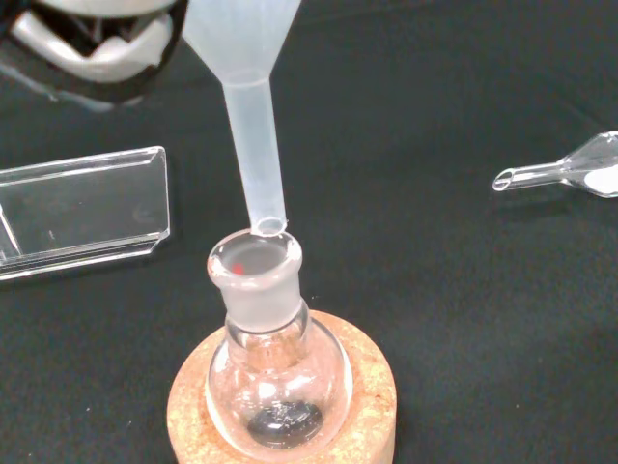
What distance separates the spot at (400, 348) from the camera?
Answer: 0.25 m
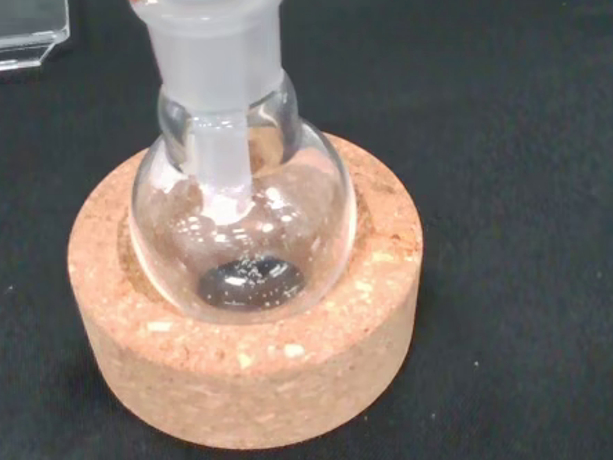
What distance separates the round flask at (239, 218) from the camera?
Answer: 0.17 m
